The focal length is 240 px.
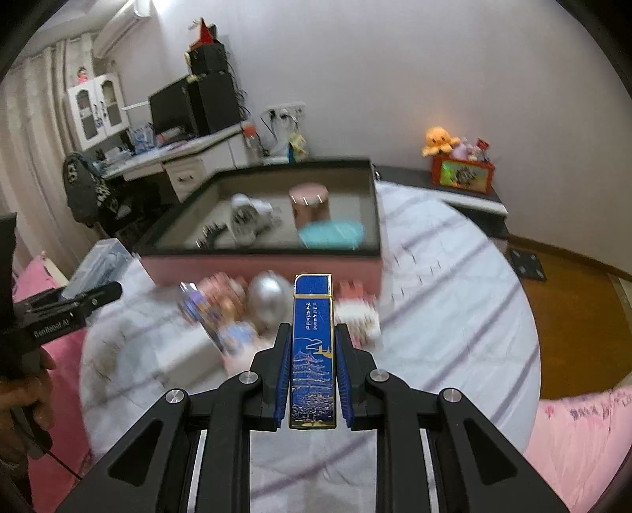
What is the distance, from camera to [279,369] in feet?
0.269

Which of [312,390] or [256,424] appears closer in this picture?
[256,424]

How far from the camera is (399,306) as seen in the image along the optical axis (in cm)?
21.2

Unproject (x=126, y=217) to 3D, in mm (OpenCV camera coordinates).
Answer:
(-1397, -403, 1430)

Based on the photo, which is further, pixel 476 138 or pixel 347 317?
pixel 476 138

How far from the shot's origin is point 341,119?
1.189 m

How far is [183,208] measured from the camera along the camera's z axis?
32.7cm

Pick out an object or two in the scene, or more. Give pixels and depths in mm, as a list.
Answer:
- slim blue box [313,347]: 99 mm
- striped white cloth [435,316]: 197 mm
- silver egg [269,300]: 199 mm

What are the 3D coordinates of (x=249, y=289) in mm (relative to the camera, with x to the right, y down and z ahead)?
(-56, 17, 215)

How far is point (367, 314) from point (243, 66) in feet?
5.397

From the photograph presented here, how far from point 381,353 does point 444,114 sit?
1357mm

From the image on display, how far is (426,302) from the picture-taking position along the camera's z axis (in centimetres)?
21.0

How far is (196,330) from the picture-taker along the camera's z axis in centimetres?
17.7

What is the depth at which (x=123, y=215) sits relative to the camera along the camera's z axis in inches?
54.77

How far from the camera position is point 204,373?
0.173 meters

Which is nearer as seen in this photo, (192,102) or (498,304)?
(498,304)

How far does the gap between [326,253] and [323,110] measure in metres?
1.334

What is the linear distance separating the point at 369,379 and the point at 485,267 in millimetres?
240
